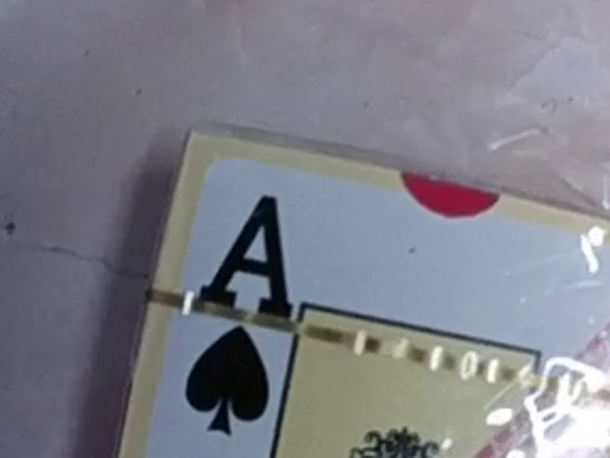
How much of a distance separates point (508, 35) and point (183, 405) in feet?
0.25

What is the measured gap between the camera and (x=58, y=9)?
0.12 metres

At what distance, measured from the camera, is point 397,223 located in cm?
9.1

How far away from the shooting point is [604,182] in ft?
0.36

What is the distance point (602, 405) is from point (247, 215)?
0.163 feet

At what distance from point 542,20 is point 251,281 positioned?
0.217ft

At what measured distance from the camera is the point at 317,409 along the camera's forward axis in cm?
8.7

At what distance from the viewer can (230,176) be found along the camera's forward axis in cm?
9.2

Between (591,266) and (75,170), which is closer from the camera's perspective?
(591,266)

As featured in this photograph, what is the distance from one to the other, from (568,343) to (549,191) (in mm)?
30

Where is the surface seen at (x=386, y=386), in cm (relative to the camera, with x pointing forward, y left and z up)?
(8.7, -0.9, -1.8)

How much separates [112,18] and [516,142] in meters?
0.07

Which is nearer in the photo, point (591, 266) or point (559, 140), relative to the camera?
point (591, 266)

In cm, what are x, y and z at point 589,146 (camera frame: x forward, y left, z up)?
(11.2, -4.4, 1.3)

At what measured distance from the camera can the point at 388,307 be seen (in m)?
0.09

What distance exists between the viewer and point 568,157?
0.11 m

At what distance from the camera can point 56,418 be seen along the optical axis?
10.4 centimetres

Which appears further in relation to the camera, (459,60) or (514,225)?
(459,60)

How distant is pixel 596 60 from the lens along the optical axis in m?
0.12

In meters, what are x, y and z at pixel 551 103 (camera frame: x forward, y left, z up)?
(0.114, -0.038, 0.020)
